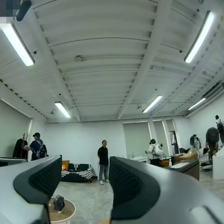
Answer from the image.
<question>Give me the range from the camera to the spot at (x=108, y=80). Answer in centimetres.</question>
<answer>217.2 cm</answer>
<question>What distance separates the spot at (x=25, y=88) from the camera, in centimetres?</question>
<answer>155.5 cm</answer>
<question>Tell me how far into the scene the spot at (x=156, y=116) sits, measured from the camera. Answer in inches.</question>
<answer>195.3 in</answer>
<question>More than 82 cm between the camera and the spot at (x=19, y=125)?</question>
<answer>Yep</answer>
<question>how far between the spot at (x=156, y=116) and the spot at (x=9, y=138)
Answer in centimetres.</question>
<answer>695.6 cm</answer>
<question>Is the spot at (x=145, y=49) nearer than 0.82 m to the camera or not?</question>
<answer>Nope</answer>
